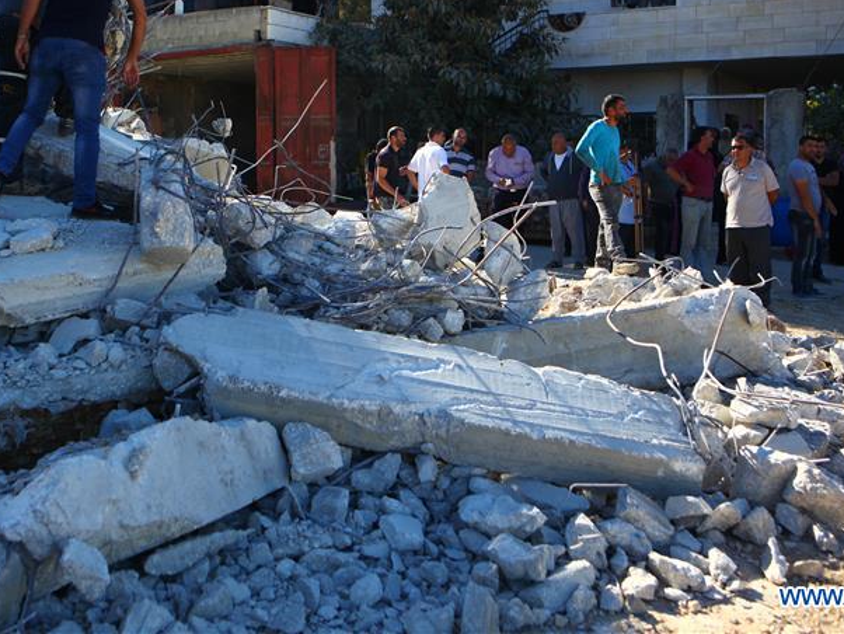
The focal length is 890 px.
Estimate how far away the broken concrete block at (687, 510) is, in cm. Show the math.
Opposite edges: (663, 510), (712, 510)
Physical size ≈ 17.5 cm
Size in pixels = 712 - 663 = 49 px
Depth = focal length · physical size / size in pixels = 890 · 17.5 / 49 = 317.9 cm
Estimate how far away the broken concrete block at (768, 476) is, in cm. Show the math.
Opposite edges: (737, 457), (794, 474)
Physical size ≈ 22.8 cm
Size in pixels = √((794 - 737)² + (474 - 457)²) = 59 px
Depth = focal length · physical size / size in pixels = 890 · 22.8 / 59 = 343.9 cm
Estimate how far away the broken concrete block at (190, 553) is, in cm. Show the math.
Opposite edges: (144, 571), (251, 530)
Physical size ≈ 34.5 cm
Size in pixels = √((251 - 144)² + (571 - 530)²) = 115 px
Depth = focal length · physical size / size in pixels = 890 · 34.5 / 115 = 267.0 cm
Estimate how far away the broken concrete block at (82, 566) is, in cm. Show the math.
Opposite edges: (84, 541), (85, 600)
Physical size ≈ 15.8 cm
Size in pixels = √((85 - 84)² + (600 - 541)²) = 59 px
Depth = focal length · physical size / size in pixels = 890 · 15.8 / 59 = 238.3 cm
